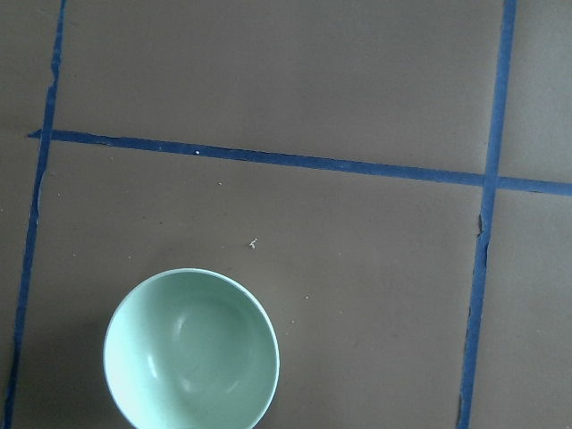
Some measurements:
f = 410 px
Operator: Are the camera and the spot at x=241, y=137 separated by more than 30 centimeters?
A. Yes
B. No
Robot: A. Yes
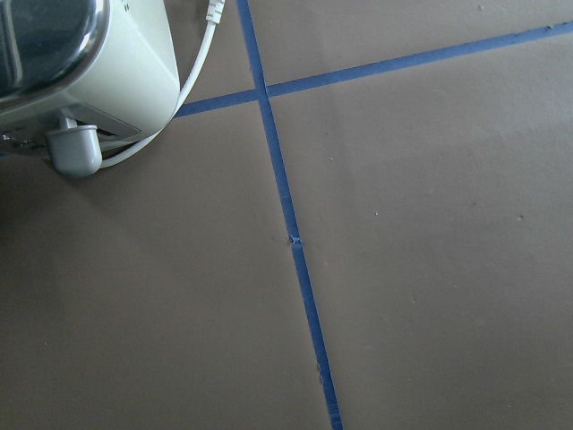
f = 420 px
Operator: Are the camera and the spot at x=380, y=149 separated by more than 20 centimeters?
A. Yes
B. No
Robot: A. Yes
